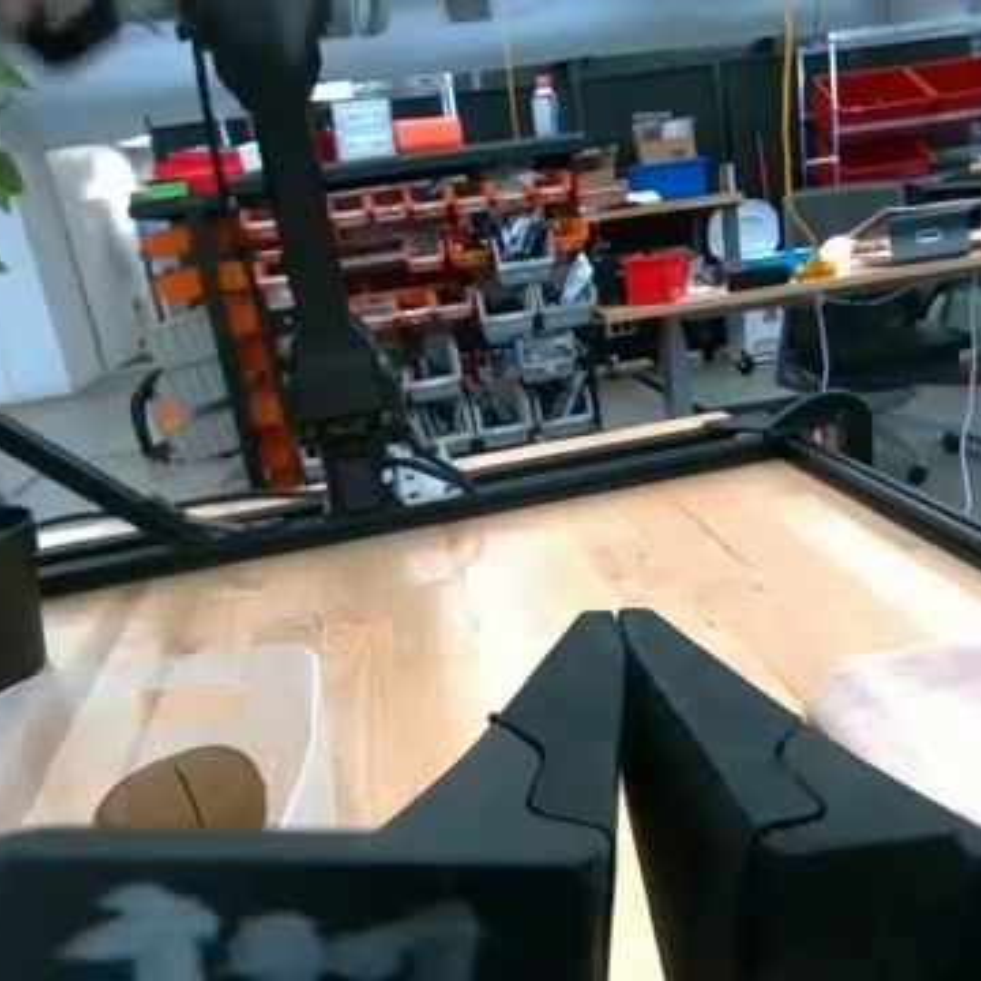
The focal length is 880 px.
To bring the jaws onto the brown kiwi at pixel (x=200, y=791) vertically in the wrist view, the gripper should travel 6.9 inches down.
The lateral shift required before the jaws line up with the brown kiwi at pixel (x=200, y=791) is 5.5 inches left.
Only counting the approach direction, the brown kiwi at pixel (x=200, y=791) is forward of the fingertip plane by 7.3 inches.
